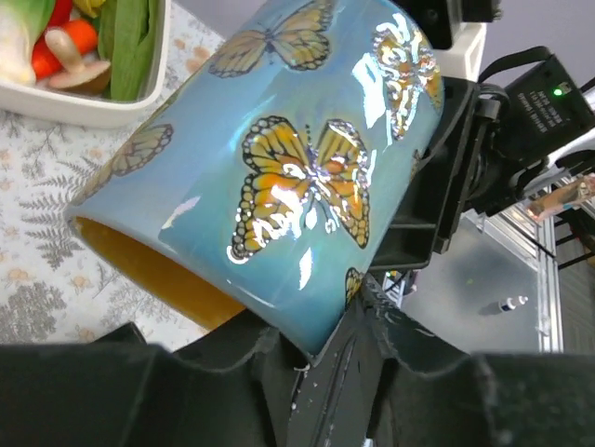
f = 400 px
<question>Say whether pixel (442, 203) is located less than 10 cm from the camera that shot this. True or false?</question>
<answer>False</answer>
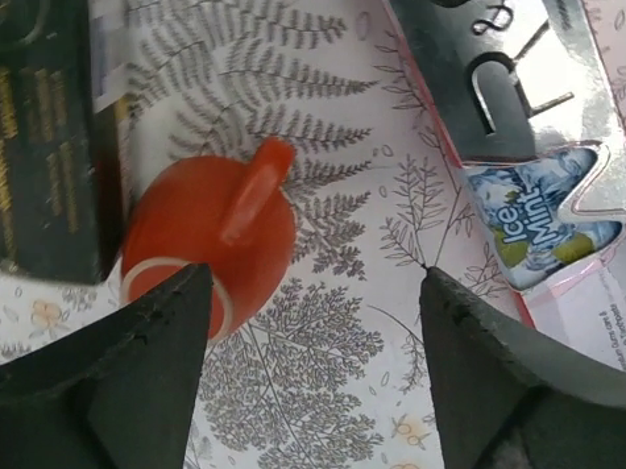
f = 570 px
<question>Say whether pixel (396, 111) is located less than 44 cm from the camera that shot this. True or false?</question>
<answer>True</answer>
